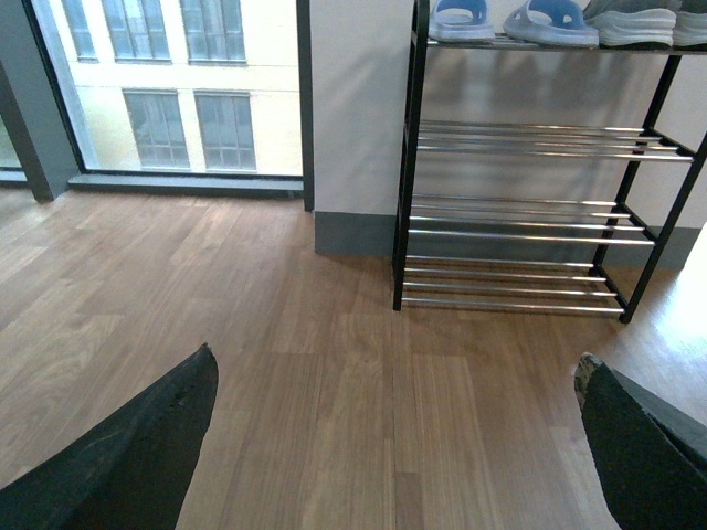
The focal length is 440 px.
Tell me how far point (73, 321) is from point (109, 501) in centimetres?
100.1

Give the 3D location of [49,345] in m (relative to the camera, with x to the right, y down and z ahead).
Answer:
(-0.585, 0.142, 0.840)

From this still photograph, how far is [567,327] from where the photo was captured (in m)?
0.89

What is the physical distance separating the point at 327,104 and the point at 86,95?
3.526 ft

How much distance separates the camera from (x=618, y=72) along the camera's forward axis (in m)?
0.90

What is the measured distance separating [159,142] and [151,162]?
0.09 m

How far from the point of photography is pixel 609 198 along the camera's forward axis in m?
1.05

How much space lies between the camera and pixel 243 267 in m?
1.09

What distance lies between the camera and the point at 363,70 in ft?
3.06

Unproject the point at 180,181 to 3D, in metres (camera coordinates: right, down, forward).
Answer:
(-0.617, -0.321, 1.571)

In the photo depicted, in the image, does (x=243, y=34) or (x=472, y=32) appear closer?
(x=472, y=32)

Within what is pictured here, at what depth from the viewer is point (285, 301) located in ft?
3.15

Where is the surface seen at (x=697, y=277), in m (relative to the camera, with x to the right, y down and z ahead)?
(0.828, 0.016, 1.049)

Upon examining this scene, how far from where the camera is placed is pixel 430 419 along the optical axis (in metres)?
0.70

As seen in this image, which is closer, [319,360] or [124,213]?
[319,360]

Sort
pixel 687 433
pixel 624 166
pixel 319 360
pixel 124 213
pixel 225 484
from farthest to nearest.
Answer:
pixel 124 213
pixel 624 166
pixel 319 360
pixel 225 484
pixel 687 433

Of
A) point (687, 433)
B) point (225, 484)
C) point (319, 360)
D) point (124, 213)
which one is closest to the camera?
point (687, 433)

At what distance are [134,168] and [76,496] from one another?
6.046 ft

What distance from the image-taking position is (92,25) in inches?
56.36

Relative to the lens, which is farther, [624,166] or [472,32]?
[624,166]

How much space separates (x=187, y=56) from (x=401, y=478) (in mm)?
1456

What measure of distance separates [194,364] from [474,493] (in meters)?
0.62

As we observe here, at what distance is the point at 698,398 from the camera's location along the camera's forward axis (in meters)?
0.73
